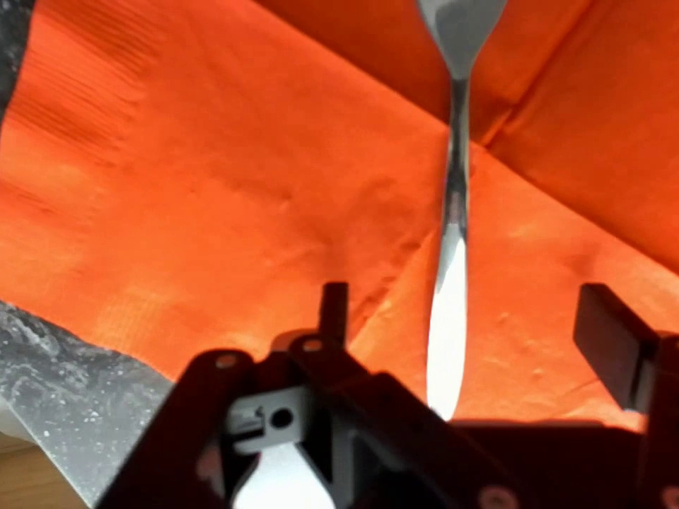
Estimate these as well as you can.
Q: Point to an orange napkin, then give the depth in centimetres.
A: [240, 184], 15.9 centimeters
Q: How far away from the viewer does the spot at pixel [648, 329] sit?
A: 12.7 centimeters
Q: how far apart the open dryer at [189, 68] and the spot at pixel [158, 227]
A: I can't tell, because I don't see any open dryer.
